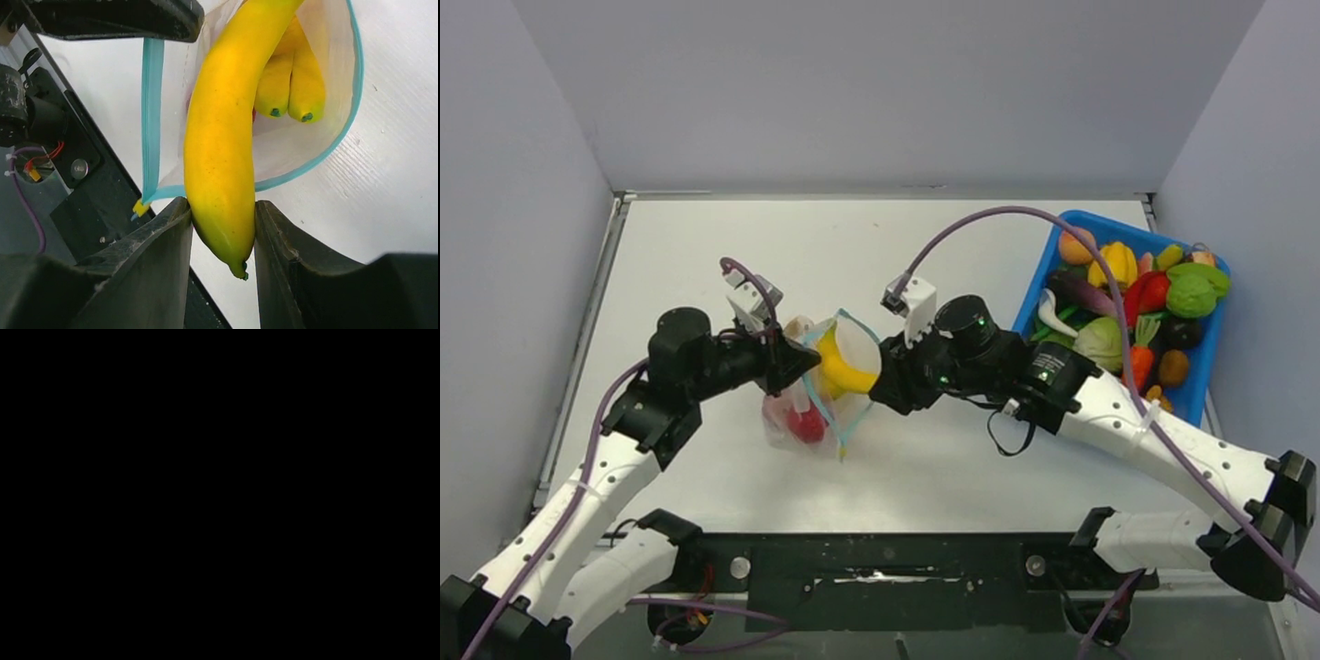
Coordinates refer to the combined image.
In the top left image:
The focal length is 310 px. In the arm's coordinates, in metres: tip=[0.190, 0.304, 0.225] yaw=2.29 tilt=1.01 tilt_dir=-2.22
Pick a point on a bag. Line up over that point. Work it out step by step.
Bag: pixel (285, 149)
Going straight down, the gripper lands at: (223, 204)
Offset right in the image ≈ 0.007 m
Offset up in the image ≈ 0.061 m
Image right, in the arm's axes = (cos(yaw), sin(yaw)) = (cos(2.29), sin(2.29)) = (-0.659, 0.752)
Image up, in the arm's axes = (-sin(yaw), cos(yaw)) = (-0.752, -0.659)
Move = offset right * image right + offset up * image up = 0.007 * (-0.659, 0.752) + 0.061 * (-0.752, -0.659) = (-0.050, -0.035) m
New position = tip + move = (0.190, 0.304) + (-0.050, -0.035) = (0.140, 0.269) m
Distance to move = sqrt((-0.050)^2 + (-0.035)^2) = 0.061 m
Lined up before moving (within 0.02 m)? 0.061 >= 0.02, so no
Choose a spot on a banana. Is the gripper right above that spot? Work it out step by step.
Banana: pixel (221, 140)
Going straight down, the gripper lands at: (223, 204)
Offset right in the image ≈ 0.003 m
Offset up in the image ≈ 0.029 m
Image right, in the arm's axes = (cos(yaw), sin(yaw)) = (cos(2.29), sin(2.29)) = (-0.659, 0.752)
Image up, in the arm's axes = (-sin(yaw), cos(yaw)) = (-0.752, -0.659)
Move = offset right * image right + offset up * image up = 0.003 * (-0.659, 0.752) + 0.029 * (-0.752, -0.659) = (-0.024, -0.017) m
New position = tip + move = (0.190, 0.304) + (-0.024, -0.017) = (0.166, 0.287) m
Distance to move = sqrt((-0.024)^2 + (-0.017)^2) = 0.029 m
Lined up (within 0.02 m)? 0.029 >= 0.02, so no
